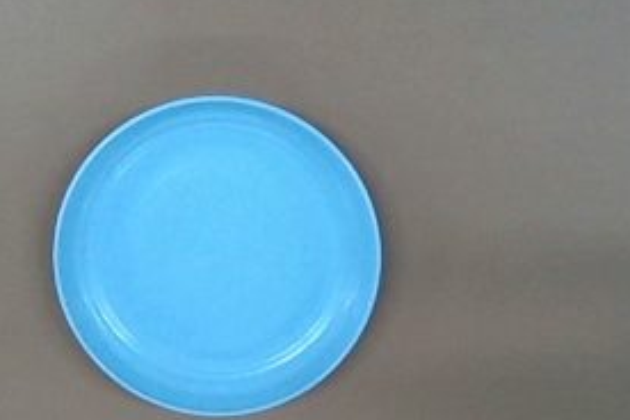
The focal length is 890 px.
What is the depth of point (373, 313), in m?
0.56
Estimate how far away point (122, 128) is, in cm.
52.6
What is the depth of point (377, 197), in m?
0.55
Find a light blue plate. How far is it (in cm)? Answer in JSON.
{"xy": [217, 256], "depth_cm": 55.5}
